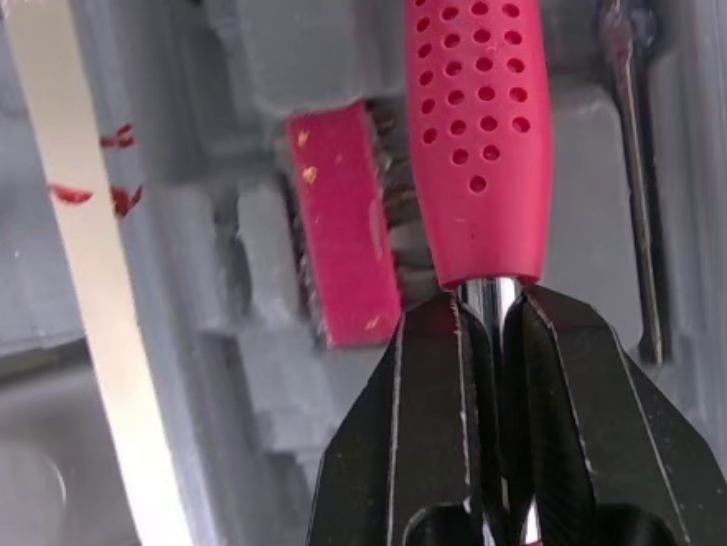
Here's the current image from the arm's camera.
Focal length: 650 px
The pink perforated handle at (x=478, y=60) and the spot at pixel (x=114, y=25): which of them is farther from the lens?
The spot at pixel (x=114, y=25) is further.

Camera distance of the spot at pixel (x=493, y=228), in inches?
Roughly 3.5 inches.

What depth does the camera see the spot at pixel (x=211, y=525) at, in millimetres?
Estimated at 143 millimetres.

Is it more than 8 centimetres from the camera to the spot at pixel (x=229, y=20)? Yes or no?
yes

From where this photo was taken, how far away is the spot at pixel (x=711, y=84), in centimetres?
Roughly 10.8 centimetres.

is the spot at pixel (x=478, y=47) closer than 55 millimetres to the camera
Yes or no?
no

